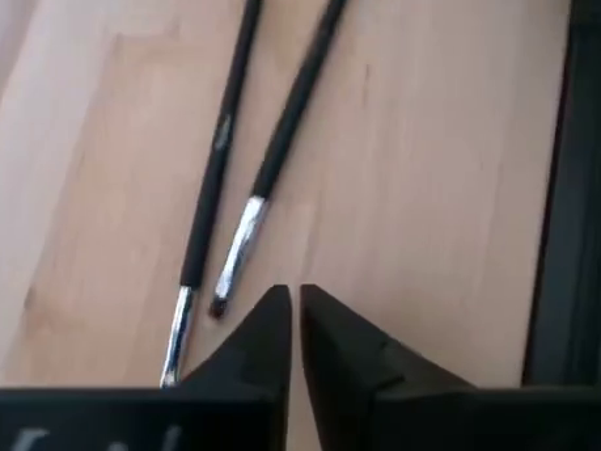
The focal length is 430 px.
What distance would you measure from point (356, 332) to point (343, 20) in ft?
0.34

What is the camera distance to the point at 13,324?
0.14 meters

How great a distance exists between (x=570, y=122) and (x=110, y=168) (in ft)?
0.45

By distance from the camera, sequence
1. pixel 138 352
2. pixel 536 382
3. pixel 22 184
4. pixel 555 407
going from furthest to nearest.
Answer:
1. pixel 22 184
2. pixel 138 352
3. pixel 536 382
4. pixel 555 407

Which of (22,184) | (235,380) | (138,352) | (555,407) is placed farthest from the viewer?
(22,184)

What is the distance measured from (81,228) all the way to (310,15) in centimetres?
10.5

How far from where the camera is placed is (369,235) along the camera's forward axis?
4.75 inches

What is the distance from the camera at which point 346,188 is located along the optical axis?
0.12 metres

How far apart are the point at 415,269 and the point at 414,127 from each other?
0.04 meters

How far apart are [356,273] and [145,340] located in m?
0.07

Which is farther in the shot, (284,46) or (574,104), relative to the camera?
(284,46)

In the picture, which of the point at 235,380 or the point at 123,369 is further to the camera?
the point at 123,369

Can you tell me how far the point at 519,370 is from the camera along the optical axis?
10.6 centimetres

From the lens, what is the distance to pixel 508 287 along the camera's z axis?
111mm

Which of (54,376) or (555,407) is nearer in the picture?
(555,407)

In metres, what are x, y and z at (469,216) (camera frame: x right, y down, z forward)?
(0.044, -0.002, 0.117)

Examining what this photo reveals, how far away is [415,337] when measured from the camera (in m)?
0.11

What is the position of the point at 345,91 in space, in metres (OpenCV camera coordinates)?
(0.013, -0.041, 0.132)

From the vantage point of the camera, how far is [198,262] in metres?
0.12

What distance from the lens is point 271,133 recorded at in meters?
0.13

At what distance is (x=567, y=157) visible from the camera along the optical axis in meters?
0.12

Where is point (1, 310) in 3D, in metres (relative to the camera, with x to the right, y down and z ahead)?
(-0.105, 0.030, 0.137)

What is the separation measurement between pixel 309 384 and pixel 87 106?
0.13 metres
